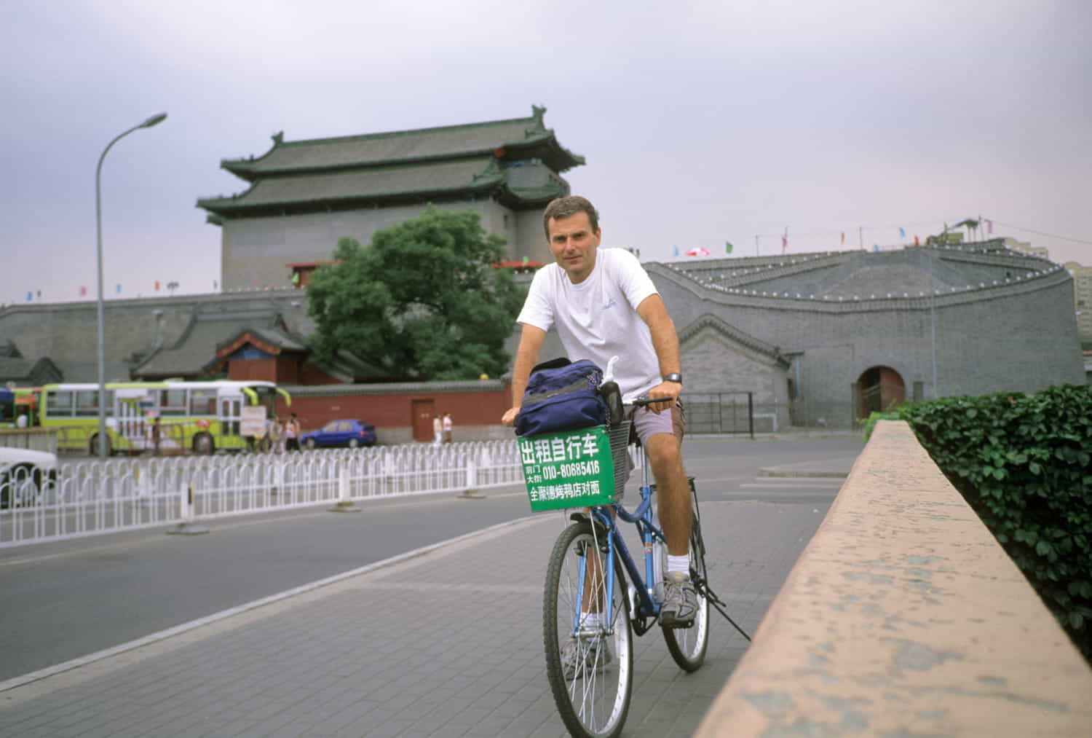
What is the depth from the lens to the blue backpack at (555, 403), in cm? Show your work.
Edge pixels: (514, 420), (607, 419)
Real span across the line of sight ≈ 33.7 cm
Span in the image = √((607 − 514)² + (420 − 419)²) = 93 px
Focal length ≈ 860 px
Distance from the camera = focal length × real span / span in the image = 860 × 33.7 / 93 = 311.6 cm
